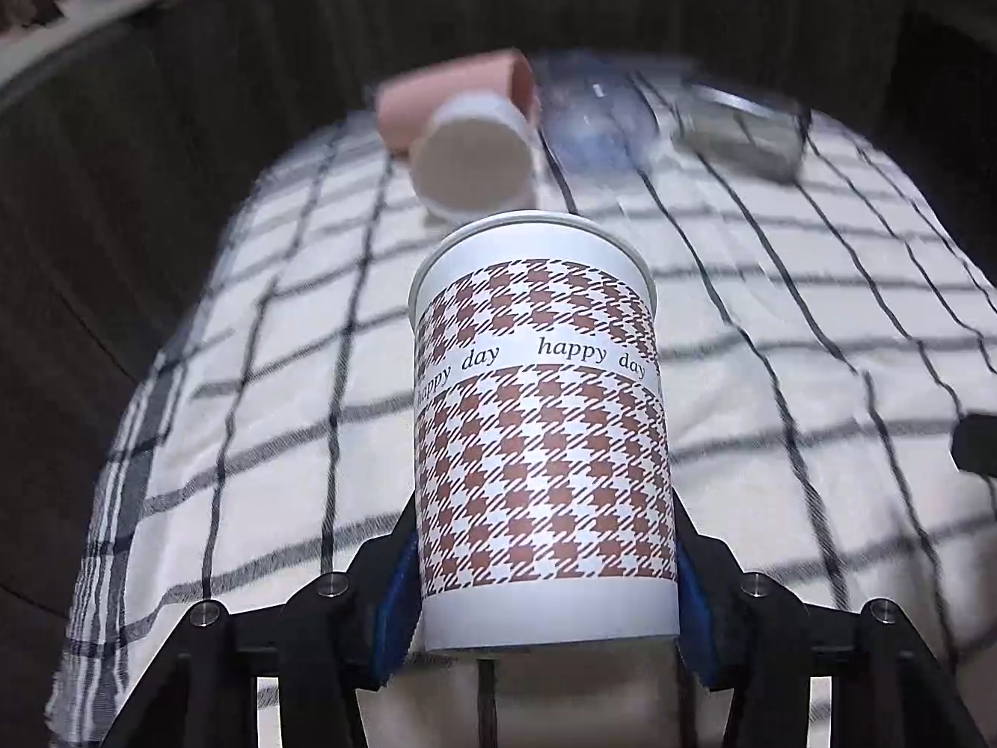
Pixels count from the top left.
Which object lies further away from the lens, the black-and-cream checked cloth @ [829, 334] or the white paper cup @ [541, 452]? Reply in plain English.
The black-and-cream checked cloth is further away.

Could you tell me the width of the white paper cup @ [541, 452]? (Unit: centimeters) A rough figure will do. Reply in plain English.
The white paper cup @ [541, 452]: about 5 cm.

